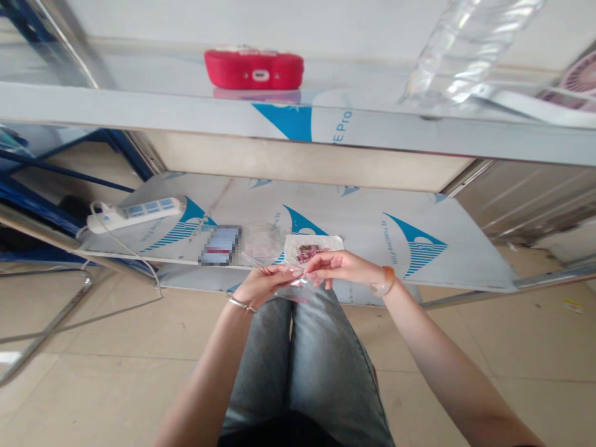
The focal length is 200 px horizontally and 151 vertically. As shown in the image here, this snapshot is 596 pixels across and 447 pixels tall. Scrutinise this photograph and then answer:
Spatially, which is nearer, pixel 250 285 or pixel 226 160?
pixel 250 285

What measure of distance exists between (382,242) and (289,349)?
429 millimetres

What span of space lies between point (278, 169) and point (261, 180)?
0.087 metres

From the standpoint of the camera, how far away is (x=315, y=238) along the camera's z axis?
0.594m

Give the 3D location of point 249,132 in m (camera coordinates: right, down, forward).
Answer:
(-0.042, -0.104, 0.169)

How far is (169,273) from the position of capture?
843 mm

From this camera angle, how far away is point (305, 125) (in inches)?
6.42

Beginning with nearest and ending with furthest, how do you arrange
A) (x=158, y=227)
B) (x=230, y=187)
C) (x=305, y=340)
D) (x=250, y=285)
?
(x=250, y=285)
(x=305, y=340)
(x=158, y=227)
(x=230, y=187)

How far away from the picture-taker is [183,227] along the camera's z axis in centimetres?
58.1

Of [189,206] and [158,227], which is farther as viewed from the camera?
[189,206]

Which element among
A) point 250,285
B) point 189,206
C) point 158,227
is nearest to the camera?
point 250,285

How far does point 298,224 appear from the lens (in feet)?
2.065

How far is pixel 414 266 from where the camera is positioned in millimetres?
543

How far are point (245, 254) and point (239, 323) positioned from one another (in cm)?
26.5

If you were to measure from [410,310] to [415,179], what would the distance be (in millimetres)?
673

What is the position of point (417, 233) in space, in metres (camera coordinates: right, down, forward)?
(0.371, 0.042, 0.637)

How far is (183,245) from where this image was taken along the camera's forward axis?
0.533 metres

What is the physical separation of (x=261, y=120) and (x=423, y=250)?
0.614m

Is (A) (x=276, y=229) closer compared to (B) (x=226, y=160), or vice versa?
(A) (x=276, y=229)

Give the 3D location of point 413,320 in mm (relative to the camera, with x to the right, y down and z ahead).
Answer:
(158, 176, 277)

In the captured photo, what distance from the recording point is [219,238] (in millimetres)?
559

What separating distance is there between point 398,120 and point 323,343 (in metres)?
0.470

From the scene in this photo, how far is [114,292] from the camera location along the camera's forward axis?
0.870 metres
